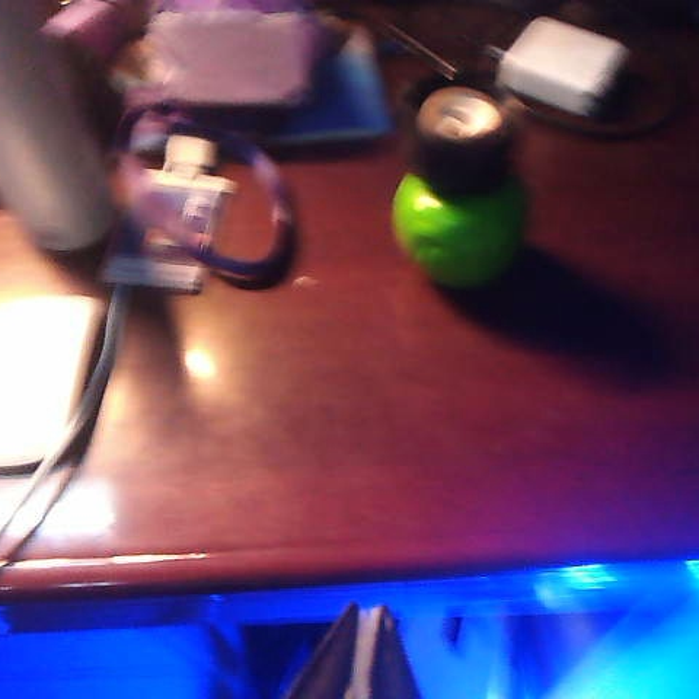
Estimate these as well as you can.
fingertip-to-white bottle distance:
370 mm.
